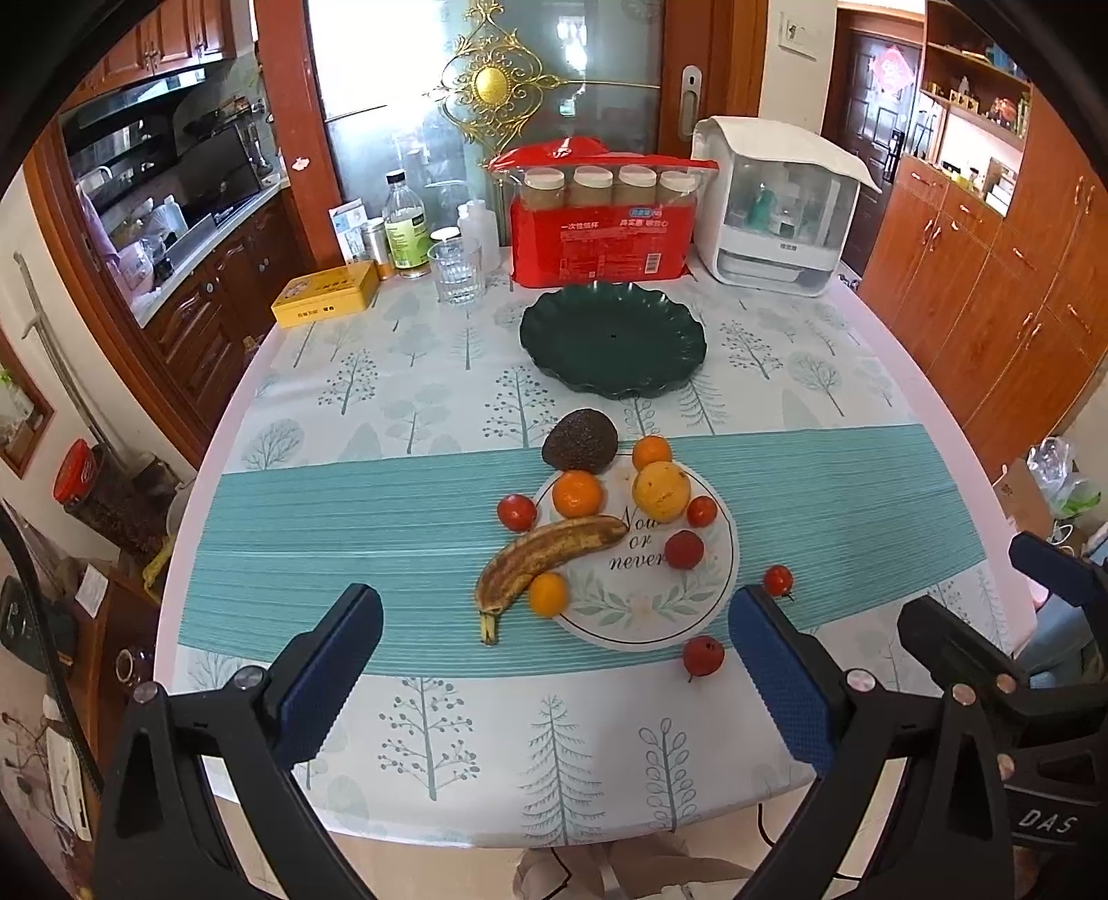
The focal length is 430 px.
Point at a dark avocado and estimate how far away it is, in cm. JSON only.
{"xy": [580, 439], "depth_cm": 38.6}
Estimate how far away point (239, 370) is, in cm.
136.9
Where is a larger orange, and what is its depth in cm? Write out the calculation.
Location: (577, 494)
Edge pixels: (552, 497), (604, 491)
Span in pixels = sqrt((604 - 552)^2 + (497 - 491)^2) = 52 px
Actual span ≈ 4.6 cm
Depth = focal length * actual span / span in pixels = 430 * 4.6 / 52 = 38.0 cm
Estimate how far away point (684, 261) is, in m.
0.63
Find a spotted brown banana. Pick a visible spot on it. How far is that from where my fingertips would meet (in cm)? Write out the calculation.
Where the fingertips would meet: at (550, 579), depth ≈ 13.1 cm
Spotted brown banana: at (544, 554), depth ≈ 34.3 cm
Forward = object depth - fingertip depth = 34.3 - 13.1 = 21.2 cm
Right of the fingertips ≈ -0.5 cm
Down from the fingertips ≈ 3.5 cm
Straight-line distance = sqrt(forward^2 + right^2 + down^2) = sqrt(21.2^2 + (-0.5)^2 + 3.5^2) = 21.5 cm
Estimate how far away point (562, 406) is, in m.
0.48
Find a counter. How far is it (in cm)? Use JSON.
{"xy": [416, 428], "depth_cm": 46.4}
